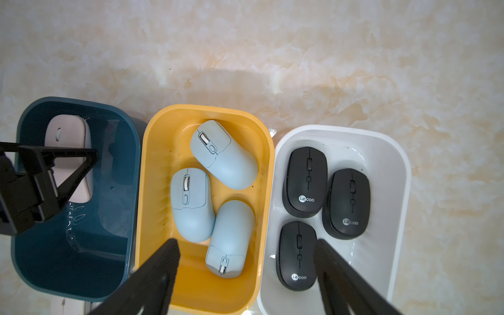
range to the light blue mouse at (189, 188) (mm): 250
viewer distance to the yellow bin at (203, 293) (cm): 24.5
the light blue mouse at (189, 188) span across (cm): 5.6
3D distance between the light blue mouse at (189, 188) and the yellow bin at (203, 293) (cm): 13.7
